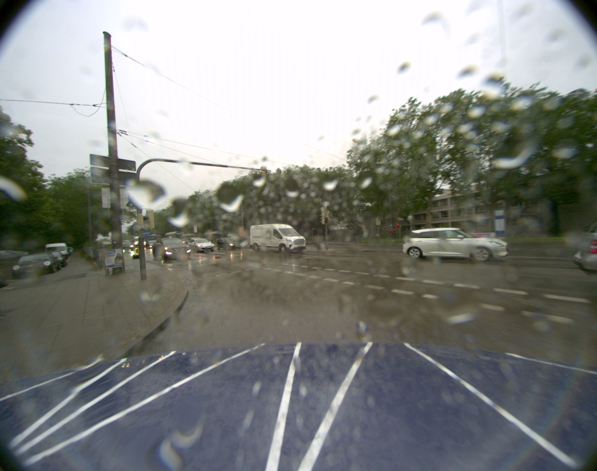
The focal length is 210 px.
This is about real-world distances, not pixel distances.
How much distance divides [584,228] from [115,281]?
1490cm

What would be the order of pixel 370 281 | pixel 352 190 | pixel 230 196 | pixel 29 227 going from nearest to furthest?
pixel 370 281 < pixel 29 227 < pixel 352 190 < pixel 230 196

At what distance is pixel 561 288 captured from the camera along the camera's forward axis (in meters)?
4.40

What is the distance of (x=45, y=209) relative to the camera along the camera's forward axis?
23.3 meters

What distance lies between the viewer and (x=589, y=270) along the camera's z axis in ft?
13.6

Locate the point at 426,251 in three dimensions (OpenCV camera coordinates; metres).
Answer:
(5.95, 0.62, 9.81)

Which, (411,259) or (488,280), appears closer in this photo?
(488,280)

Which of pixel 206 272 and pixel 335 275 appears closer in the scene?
pixel 335 275

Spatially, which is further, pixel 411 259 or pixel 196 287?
pixel 411 259

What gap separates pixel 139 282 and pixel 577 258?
516 inches

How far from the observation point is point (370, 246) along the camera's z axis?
75.9ft

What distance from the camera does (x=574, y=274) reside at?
4283 millimetres

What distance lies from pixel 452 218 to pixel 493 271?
5620 centimetres

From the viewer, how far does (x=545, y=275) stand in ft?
14.9

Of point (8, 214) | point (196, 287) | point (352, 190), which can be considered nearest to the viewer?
point (196, 287)

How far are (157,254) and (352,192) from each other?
5876 cm

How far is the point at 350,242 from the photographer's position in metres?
26.4

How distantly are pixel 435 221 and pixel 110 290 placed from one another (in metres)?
66.8

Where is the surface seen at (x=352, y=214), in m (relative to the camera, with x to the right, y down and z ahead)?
(18.68, -8.27, 73.39)

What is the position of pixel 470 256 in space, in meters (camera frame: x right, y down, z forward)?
(7.12, 0.79, 8.73)

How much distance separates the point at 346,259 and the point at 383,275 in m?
4.44

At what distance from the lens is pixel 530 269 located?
15.5 ft

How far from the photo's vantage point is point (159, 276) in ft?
32.8
